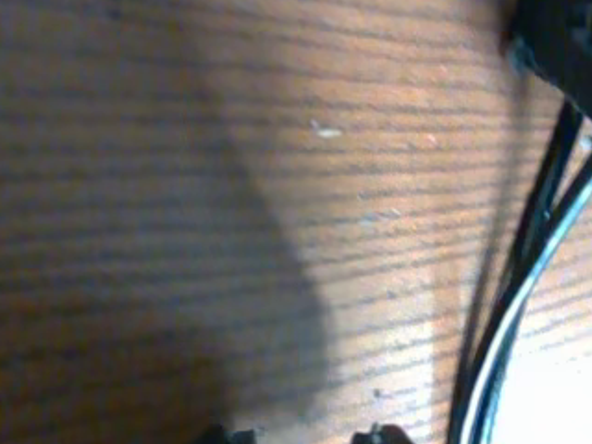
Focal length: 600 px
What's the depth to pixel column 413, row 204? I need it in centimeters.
11.4

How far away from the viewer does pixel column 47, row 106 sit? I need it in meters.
0.075

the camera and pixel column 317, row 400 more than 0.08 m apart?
yes

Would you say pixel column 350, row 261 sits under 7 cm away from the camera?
no

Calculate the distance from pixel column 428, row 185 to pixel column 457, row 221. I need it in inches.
0.5

